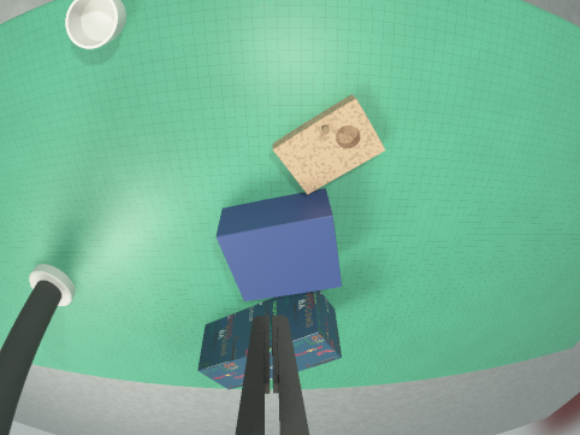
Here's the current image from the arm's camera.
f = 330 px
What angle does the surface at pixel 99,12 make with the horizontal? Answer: 0 degrees
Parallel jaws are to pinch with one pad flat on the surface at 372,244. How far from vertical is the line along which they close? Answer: 0 degrees
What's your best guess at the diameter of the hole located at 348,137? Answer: 1 inch
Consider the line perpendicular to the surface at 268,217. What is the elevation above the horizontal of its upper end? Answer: 0 degrees
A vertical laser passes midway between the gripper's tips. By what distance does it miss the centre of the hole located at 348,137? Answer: 3 inches
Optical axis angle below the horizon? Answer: 55 degrees
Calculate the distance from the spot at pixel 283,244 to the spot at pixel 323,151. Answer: 4 inches
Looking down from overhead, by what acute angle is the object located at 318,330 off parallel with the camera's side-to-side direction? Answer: 31 degrees
